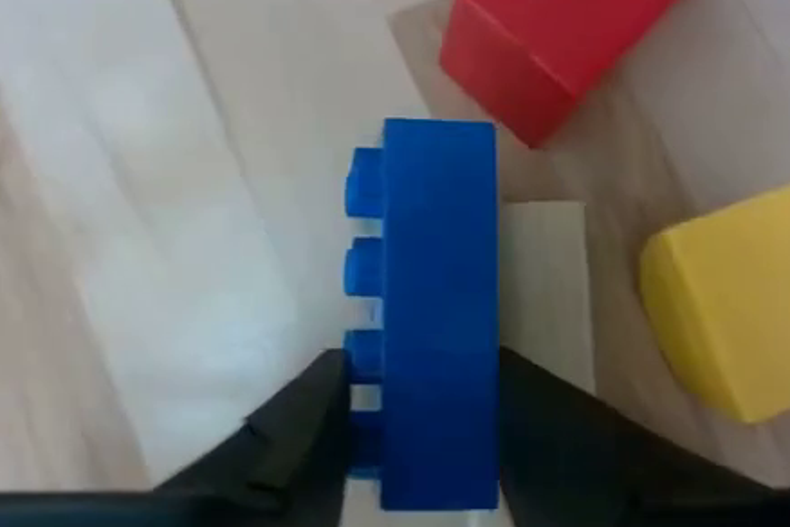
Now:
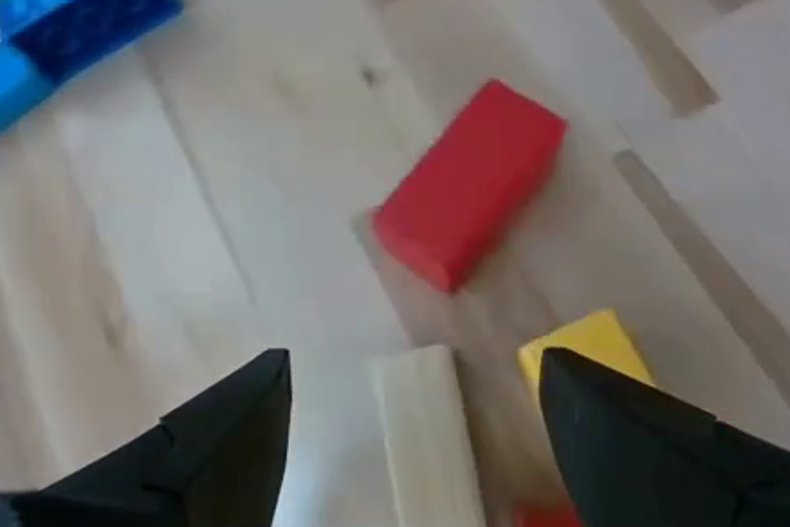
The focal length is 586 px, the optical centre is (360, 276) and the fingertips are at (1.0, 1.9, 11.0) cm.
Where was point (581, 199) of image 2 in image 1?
[733, 21]
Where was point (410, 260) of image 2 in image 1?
[482, 86]
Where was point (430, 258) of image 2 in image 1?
[543, 81]
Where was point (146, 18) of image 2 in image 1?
out of view
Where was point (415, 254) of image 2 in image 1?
[507, 73]
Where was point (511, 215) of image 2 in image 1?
[645, 30]
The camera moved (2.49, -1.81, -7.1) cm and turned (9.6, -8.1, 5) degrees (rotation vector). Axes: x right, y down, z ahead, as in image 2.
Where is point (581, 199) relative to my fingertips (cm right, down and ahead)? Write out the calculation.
Match in image 1: (733, 21)
Lens distortion: small
Without the rotation = (733, 21) rotated by (-9.6, 8.1, -5) degrees = (810, 76)
Disparity in x = 810 - 581 = 229 px
Pixels from centre = 810 - 360 = 450 px
Depth = (focal length × move right - pixels from centre × move ahead) / disparity = (586 × 2.49 - 450 × (-7.1)) / 229 = (1459.14 - (-3195)) / 229 = 4654.14 / 229 = 20.3 cm
Right of the camera = (x - centre x) × depth / focal length = (581 - 360) × 20.3 / 586 = 7.7 cm
Down from the camera = (y - centre y) × depth / focal length = (199 - 276) × 20.3 / 586 = -2.7 cm
From the fingertips = (right, down, depth) - fingertips = (7.7, -2.7, 20.3) - (1.0, 1.9, 11.0) = (6.7, -4.6, 9.3) cm
Between the fingers? no
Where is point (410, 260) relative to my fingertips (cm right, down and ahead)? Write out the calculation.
Match in image 1: (482, 86)
Lens distortion: small
Without the rotation = (482, 86) rotated by (-9.6, 8.1, -5) degrees = (552, 172)
Disparity in x = 552 - 410 = 142 px
Pixels from centre = 552 - 360 = 192 px
Depth = (focal length × move right - pixels from centre × move ahead) / disparity = (586 × 2.49 - 192 × (-7.1)) / 142 = (1459.14 - (-1363.2)) / 142 = 2822.34 / 142 = 19.9 cm
Right of the camera = (x - centre x) × depth / focal length = (410 - 360) × 19.9 / 586 = 1.7 cm
Down from the camera = (y - centre y) × depth / focal length = (260 - 276) × 19.9 / 586 = -0.5 cm
From the fingertips = (right, down, depth) - fingertips = (1.7, -0.5, 19.9) - (1.0, 1.9, 11.0) = (0.7, -2.4, 8.9) cm
Between the fingers? no
